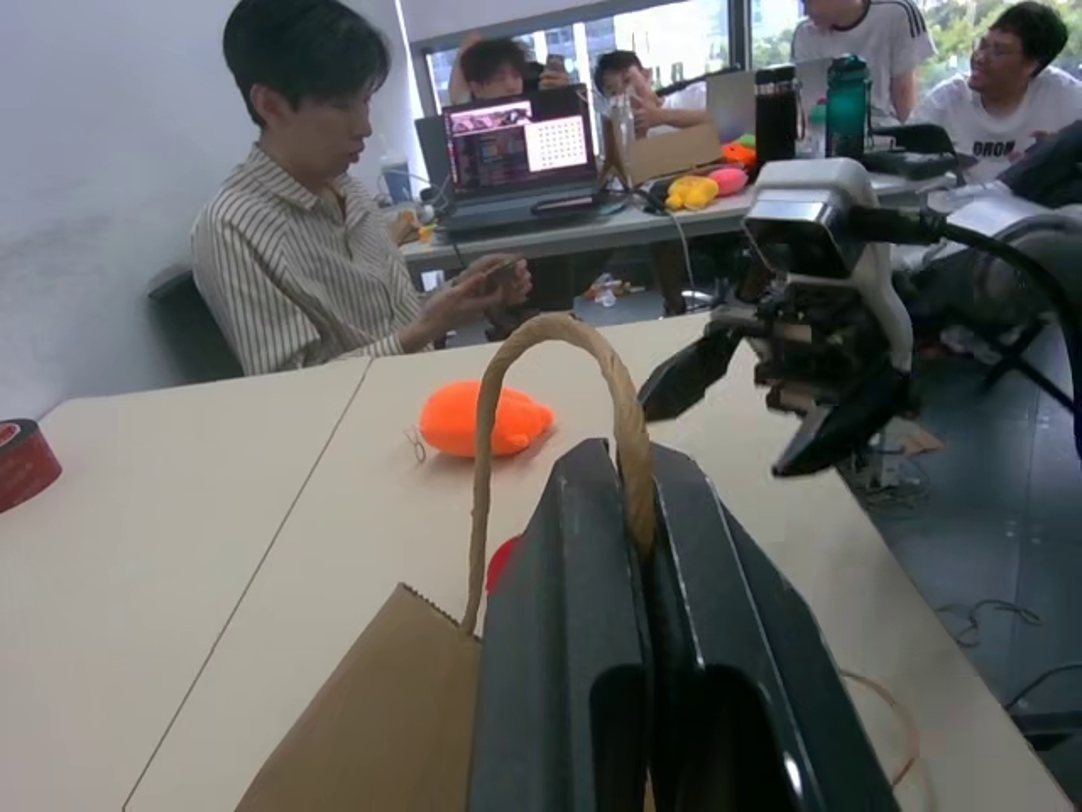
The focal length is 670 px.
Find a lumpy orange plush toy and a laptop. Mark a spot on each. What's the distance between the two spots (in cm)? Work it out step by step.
Lumpy orange plush toy: at (448, 415), depth ≈ 54.9 cm
Laptop: at (519, 151), depth ≈ 132.0 cm
Gap in the image plane ≈ 51.5 cm
Depth gap = 132.0 - 54.9 = 77.1 cm
Straight-line distance = sqrt(gap in the image plane^2 + depth gap^2) = sqrt(51.5^2 + 77.1^2) = 92.7 cm
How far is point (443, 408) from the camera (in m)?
0.55
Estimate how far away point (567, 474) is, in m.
0.08
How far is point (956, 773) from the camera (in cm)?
27.9
